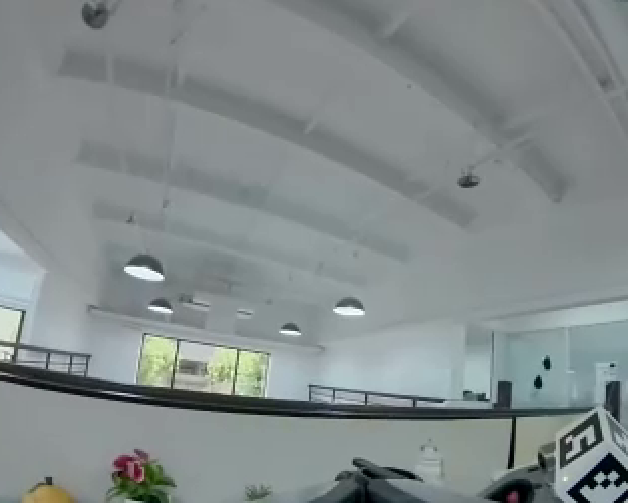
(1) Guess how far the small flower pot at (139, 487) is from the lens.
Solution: Approx. 1.3 feet.
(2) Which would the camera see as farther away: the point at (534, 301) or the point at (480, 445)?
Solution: The point at (534, 301).
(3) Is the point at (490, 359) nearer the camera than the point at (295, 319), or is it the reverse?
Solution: The point at (490, 359).
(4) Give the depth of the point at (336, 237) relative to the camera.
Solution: Approx. 16.1 feet.
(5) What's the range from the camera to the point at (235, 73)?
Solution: Approx. 9.7 feet.
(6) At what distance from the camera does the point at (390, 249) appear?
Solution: Approx. 16.9 feet.
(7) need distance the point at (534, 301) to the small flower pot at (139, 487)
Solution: Approx. 14.3 feet.
